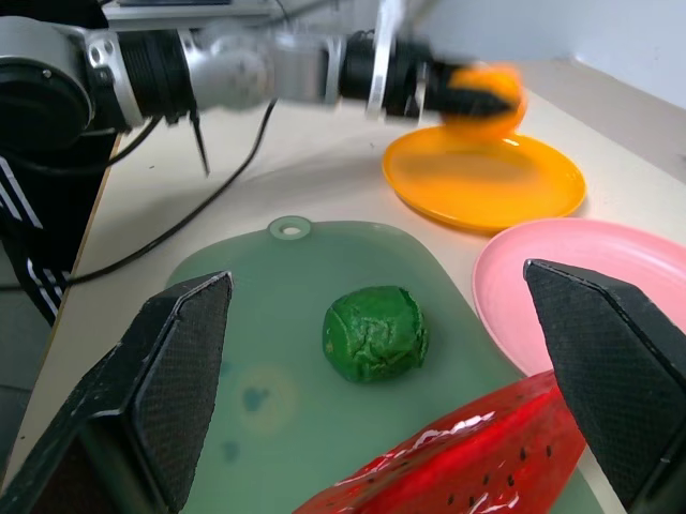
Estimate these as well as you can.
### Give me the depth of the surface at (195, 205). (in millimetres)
398 millimetres

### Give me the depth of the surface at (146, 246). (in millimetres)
347 millimetres

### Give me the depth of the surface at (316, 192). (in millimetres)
416 millimetres

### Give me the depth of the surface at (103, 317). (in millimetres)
296 millimetres

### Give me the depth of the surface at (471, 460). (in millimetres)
142 millimetres

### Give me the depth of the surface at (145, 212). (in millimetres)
388 millimetres

